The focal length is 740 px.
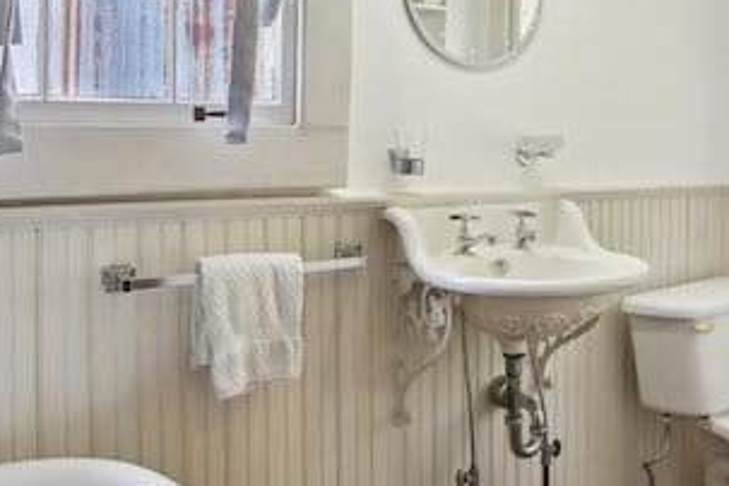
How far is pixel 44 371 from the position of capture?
1.64 meters

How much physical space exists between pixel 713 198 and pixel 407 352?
49.1 inches

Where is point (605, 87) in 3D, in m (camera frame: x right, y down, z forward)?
(0.75, -0.48, 2.21)

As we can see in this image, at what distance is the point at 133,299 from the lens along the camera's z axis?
1.69 meters

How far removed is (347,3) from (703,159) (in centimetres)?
140

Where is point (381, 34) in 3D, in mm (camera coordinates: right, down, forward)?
(44, -537, 1885)

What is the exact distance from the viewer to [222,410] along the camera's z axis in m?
1.80

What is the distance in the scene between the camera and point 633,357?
7.62ft

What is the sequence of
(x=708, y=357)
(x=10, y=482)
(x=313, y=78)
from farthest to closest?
(x=708, y=357)
(x=313, y=78)
(x=10, y=482)

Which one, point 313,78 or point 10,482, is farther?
point 313,78

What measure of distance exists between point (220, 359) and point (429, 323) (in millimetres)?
533

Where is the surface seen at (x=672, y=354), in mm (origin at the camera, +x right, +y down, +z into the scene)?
(908, 333, 2133)

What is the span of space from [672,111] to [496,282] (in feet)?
3.87

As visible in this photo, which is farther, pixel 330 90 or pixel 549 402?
pixel 549 402

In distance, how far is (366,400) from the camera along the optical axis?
1946mm

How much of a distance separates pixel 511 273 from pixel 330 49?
2.40 feet

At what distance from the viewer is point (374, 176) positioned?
1.92m

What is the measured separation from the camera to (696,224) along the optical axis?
240cm

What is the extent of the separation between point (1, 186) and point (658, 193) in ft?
5.84

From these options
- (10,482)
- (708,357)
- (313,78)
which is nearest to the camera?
(10,482)

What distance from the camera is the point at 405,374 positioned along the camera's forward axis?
1971 mm

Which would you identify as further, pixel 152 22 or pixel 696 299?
pixel 696 299

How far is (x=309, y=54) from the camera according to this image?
177 cm
